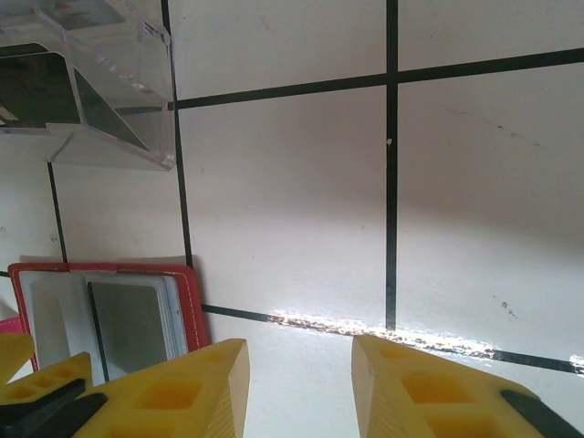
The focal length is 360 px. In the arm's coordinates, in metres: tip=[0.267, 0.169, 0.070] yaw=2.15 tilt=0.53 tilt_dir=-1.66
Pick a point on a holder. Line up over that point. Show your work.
Holder: at (186, 310)
Where the gripper would land: (360, 287)
Gap right in the picture ≈ -0.087 m
Gap up in the picture ≈ -0.021 m
Picture right, in the arm's axes = (cos(yaw), sin(yaw)) = (cos(2.15), sin(2.15)) = (-0.547, 0.837)
Picture up, in the arm's axes = (-sin(yaw), cos(yaw)) = (-0.837, -0.547)
Move = gap right × picture right + gap up × picture up = -0.087 × (-0.547, 0.837) + (-0.021) × (-0.837, -0.547) = (0.065, -0.061) m
Goal = tip + move = (0.267, 0.169) + (0.065, -0.061) = (0.332, 0.108) m
Length of the move = √(0.065² + (-0.061)²) = 0.089 m
Lined up before moving (within 0.02 m)? 0.089 ≥ 0.02, so no
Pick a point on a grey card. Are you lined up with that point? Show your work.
Grey card: at (128, 324)
Where the gripper would land: (360, 287)
Gap right in the picture ≈ -0.126 m
Gap up in the picture ≈ -0.034 m
Picture right, in the arm's axes = (cos(yaw), sin(yaw)) = (cos(2.15), sin(2.15)) = (-0.547, 0.837)
Picture up, in the arm's axes = (-sin(yaw), cos(yaw)) = (-0.837, -0.547)
Move = gap right × picture right + gap up × picture up = -0.126 × (-0.547, 0.837) + (-0.034) × (-0.837, -0.547) = (0.097, -0.087) m
Goal = tip + move = (0.267, 0.169) + (0.097, -0.087) = (0.364, 0.082) m
Length of the move = √(0.097² + (-0.087)²) = 0.130 m
Lined up (within 0.02 m)? 0.130 ≥ 0.02, so no
